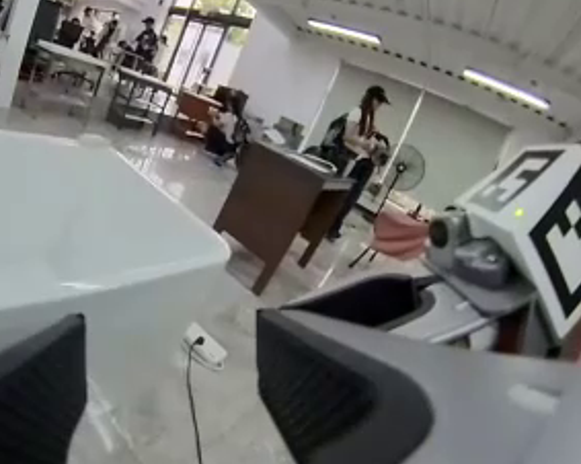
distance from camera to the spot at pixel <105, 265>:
91.9 cm
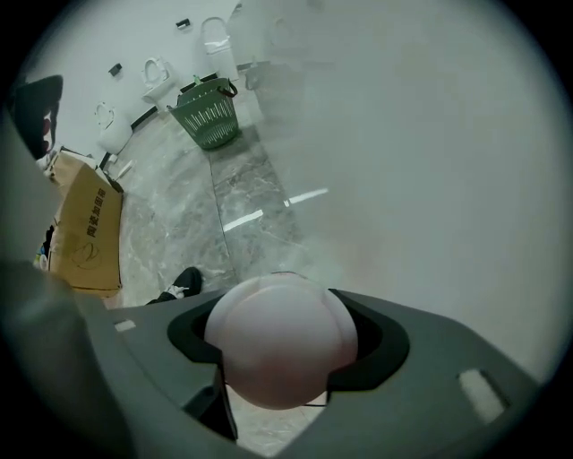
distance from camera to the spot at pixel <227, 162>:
62.7 cm
